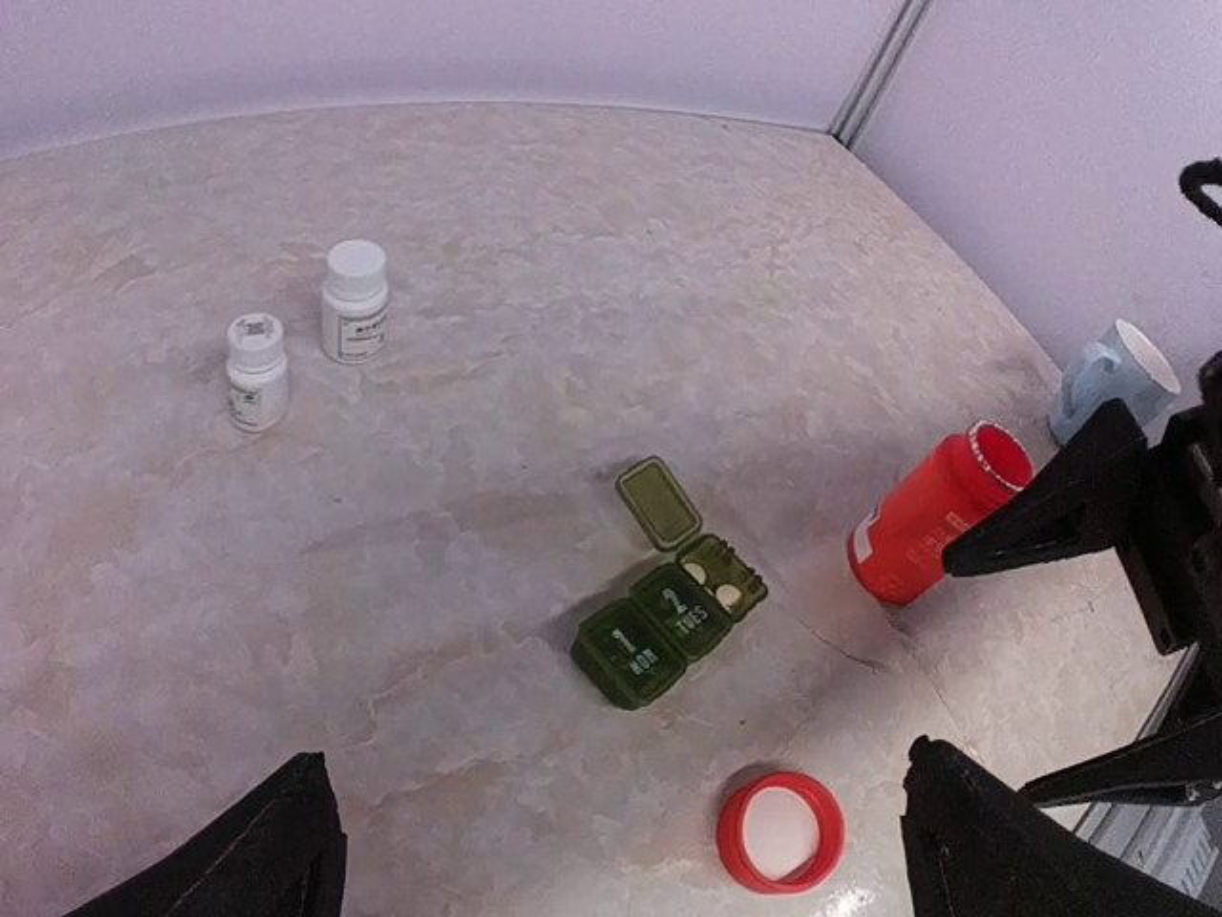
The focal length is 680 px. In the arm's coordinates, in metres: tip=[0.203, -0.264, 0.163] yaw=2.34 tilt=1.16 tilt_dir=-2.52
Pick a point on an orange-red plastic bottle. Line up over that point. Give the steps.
Orange-red plastic bottle: at (978, 469)
Going straight down, the gripper lands at: (481, 862)
Gap right in the image: about 0.191 m
Gap up in the image: about 0.145 m
Image right, in the arm's axes = (cos(yaw), sin(yaw)) = (cos(2.34), sin(2.34)) = (-0.696, 0.718)
Image up, in the arm's axes = (-sin(yaw), cos(yaw)) = (-0.718, -0.696)
Move = gap right * image right + gap up * image up = 0.191 * (-0.696, 0.718) + 0.145 * (-0.718, -0.696) = (-0.237, 0.036) m
New position = tip + move = (0.203, -0.264) + (-0.237, 0.036) = (-0.034, -0.228) m
Length of the move = sqrt((-0.237)^2 + 0.036^2) = 0.240 m
Already lined up (within 0.02 m)? 0.240 >= 0.02, so no
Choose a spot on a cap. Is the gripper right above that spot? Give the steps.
Cap: at (354, 262)
Going straight down, the gripper lands at: (481, 862)
Gap right in the image: about -0.093 m
Gap up in the image: about 0.236 m
Image right, in the arm's axes = (cos(yaw), sin(yaw)) = (cos(2.34), sin(2.34)) = (-0.696, 0.718)
Image up, in the arm's axes = (-sin(yaw), cos(yaw)) = (-0.718, -0.696)
Move = gap right * image right + gap up * image up = -0.093 * (-0.696, 0.718) + 0.236 * (-0.718, -0.696) = (-0.105, -0.231) m
New position = tip + move = (0.203, -0.264) + (-0.105, -0.231) = (0.098, -0.495) m
Length of the move = sqrt((-0.105)^2 + (-0.231)^2) = 0.254 m
Lined up (within 0.02 m)? 0.254 >= 0.02, so no
